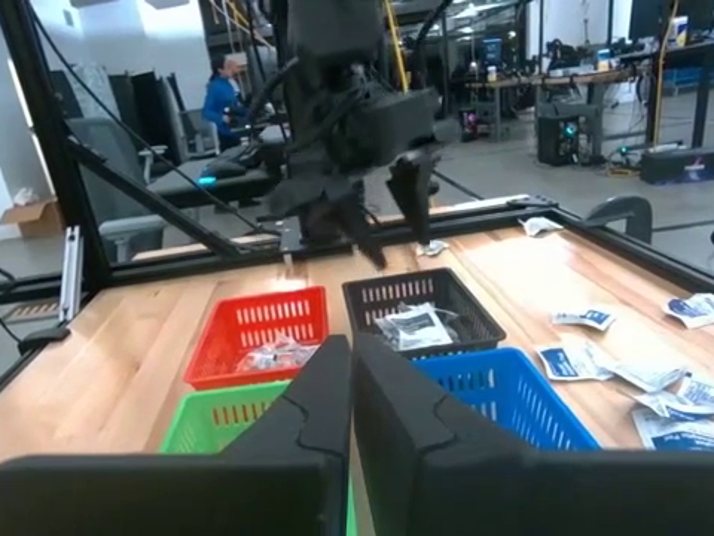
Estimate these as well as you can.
Query: Which side of centre would the blue tray at pixel (x=494, y=380) appear on in a copy of this photo wrongly mirrored left-to-right once, right or left?
Result: left
Query: Which side, left or right, should the arm veer to deliberately nudge the green tray at pixel (x=219, y=411)?
Result: left
